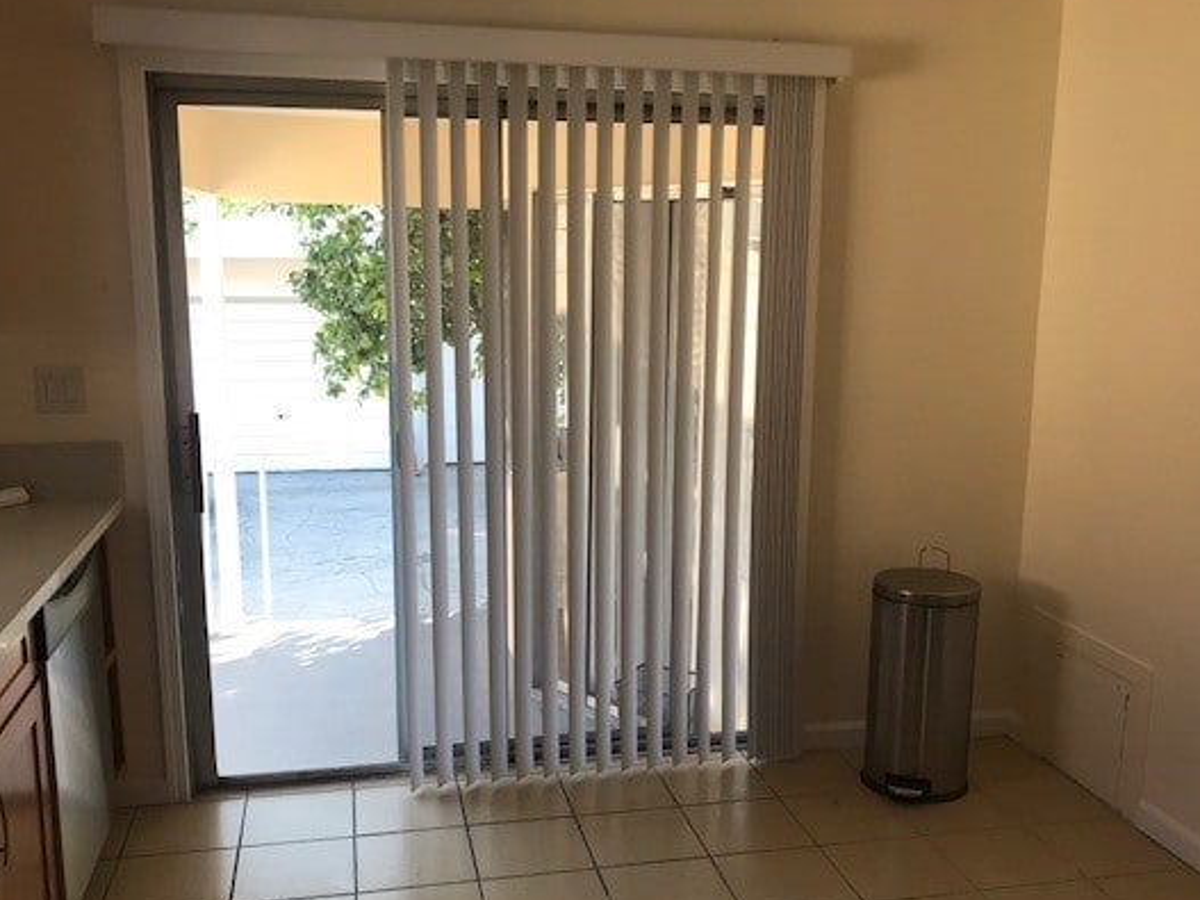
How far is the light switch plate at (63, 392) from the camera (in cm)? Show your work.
Endpoints: (33, 389), (86, 390)
Physical size ≈ 13.9 cm
Size in pixels = √((86 − 33)² + (390 − 389)²) = 53 px
Focal length ≈ 1140 px
Distance = focal length × physical size / size in pixels = 1140 × 13.9 / 53 = 299.0 cm
